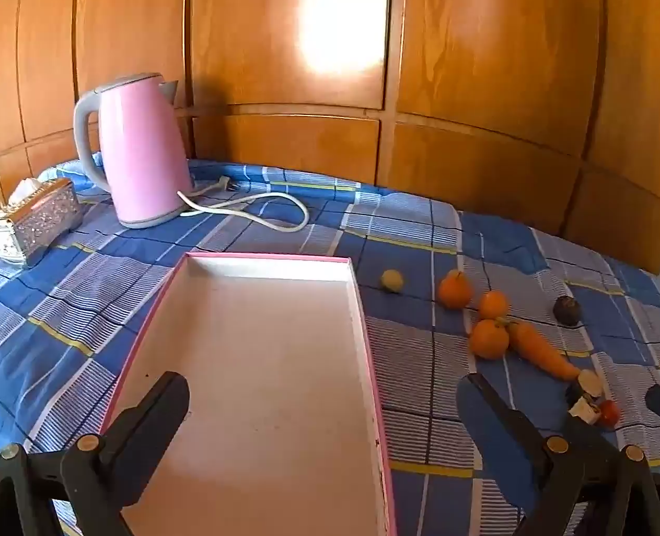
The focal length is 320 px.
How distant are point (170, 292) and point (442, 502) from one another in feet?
0.989

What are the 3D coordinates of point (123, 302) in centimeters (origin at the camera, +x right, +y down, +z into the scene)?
(-23.2, 3.7, 30.7)

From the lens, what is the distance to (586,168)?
445 millimetres

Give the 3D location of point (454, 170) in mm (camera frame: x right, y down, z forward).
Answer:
(222, -174, 524)

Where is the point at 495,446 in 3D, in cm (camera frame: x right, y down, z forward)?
(4.7, 5.0, 7.2)

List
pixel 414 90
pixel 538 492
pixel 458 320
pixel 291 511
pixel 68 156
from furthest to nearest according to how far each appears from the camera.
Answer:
pixel 68 156, pixel 414 90, pixel 458 320, pixel 291 511, pixel 538 492

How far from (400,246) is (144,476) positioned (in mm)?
417

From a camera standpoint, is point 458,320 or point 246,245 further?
point 246,245

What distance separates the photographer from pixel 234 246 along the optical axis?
41.6 centimetres

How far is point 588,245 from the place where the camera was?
0.519 meters

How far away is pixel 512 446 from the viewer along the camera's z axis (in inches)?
2.55

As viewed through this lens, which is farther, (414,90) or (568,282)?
(414,90)

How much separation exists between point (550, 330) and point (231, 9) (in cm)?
71.0

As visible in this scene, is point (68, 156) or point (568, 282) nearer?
point (568, 282)

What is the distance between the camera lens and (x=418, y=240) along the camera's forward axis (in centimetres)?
45.5

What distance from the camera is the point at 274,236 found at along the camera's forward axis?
440mm

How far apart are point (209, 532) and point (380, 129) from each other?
0.580 m

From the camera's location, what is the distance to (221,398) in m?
0.224

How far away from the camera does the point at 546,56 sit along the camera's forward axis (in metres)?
0.361

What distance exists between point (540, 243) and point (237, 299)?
48.6 cm

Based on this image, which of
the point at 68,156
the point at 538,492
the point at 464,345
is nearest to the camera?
the point at 538,492

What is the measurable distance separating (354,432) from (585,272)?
0.479 m

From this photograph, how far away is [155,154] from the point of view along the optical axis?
1.358ft
